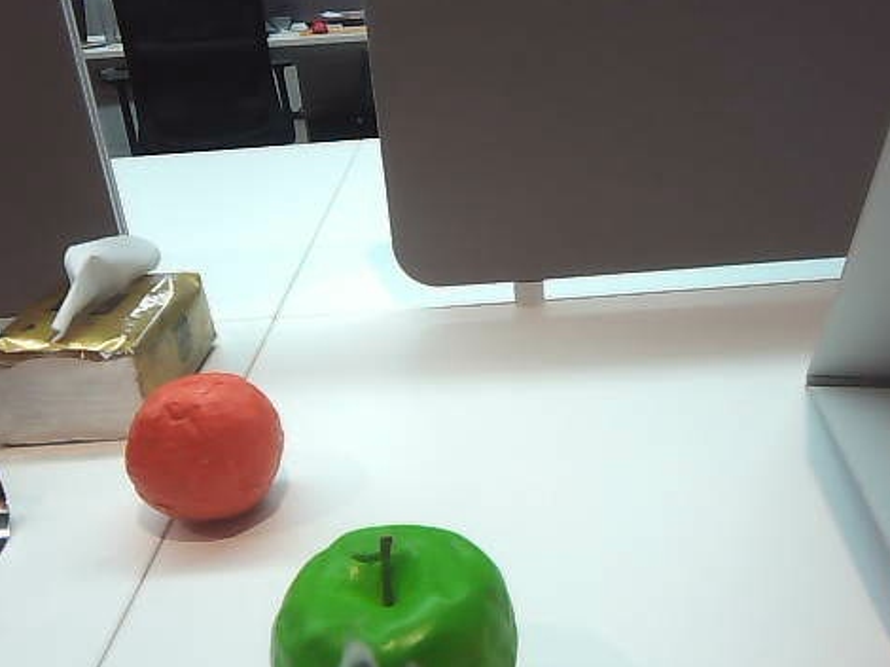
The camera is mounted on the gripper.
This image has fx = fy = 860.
Question: is the orange ball narrow enough for a gripper opening of 5 cm?
A) No
B) Yes
Answer: A

Question: Horizontally in the image, is the tissue box at [78, 387] on the left or the right of the green apple?
A) left
B) right
Answer: A

Question: Which direction in the image, down or up, should the tissue box at [78, 387] be moved toward the green apple?
A) down
B) up
Answer: A

Question: Taking the orange ball as the fixed target, in which direction, right or left, must the green apple travel within the frame?
A) right
B) left
Answer: B

Question: If you start at the orange ball and move toward the green apple in the picture, do you go down or up?
A) up
B) down
Answer: B

